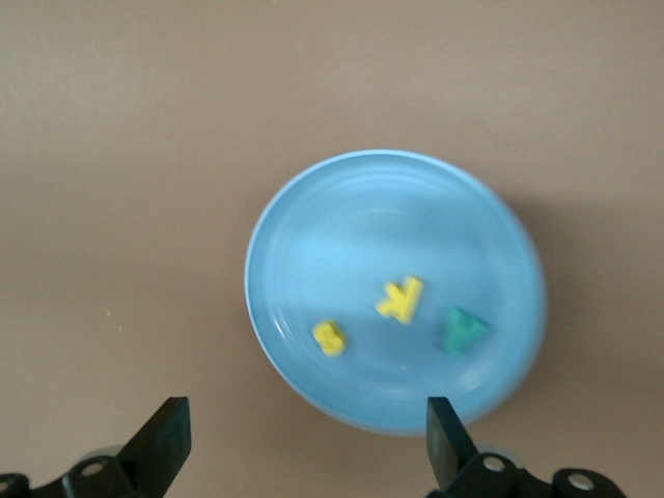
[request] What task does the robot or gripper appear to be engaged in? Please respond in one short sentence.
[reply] The gripper appears to be positioned for picking up or placing small pieces on a plate.
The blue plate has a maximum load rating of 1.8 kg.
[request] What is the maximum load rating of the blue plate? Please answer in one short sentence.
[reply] The maximum load rating of the blue plate is 1.8 kg.
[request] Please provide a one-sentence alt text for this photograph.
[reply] A round dish holding three small colored pieces rests on a plain brown surface, with dark gripper fingers visible at the lower edge.
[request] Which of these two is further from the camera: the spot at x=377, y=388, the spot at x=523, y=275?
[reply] The spot at x=377, y=388
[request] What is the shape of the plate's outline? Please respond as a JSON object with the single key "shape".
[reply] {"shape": "round"}
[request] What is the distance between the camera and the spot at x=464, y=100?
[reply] 248 mm
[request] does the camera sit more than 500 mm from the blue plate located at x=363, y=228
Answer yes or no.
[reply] No
